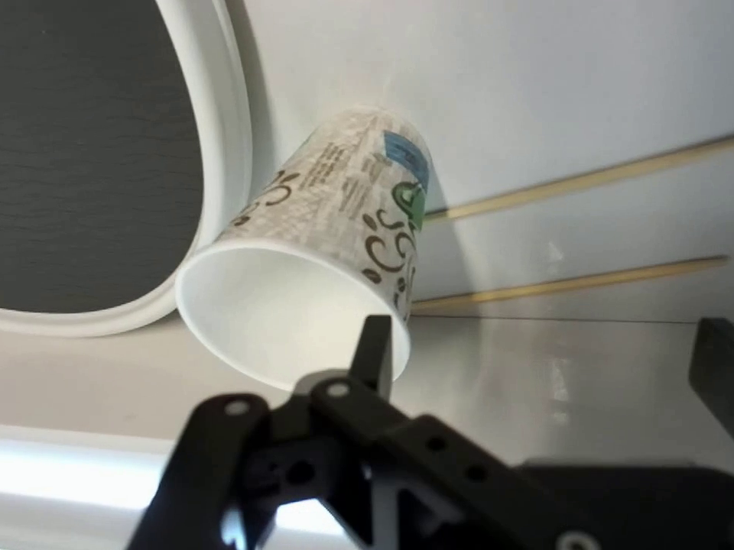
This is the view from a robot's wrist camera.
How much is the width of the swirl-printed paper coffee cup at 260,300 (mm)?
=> I'd put it at 76 millimeters.
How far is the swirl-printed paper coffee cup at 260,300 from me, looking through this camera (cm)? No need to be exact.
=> Estimated at 24 centimeters.
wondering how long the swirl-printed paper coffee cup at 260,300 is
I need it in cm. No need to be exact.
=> Around 12 centimeters long.
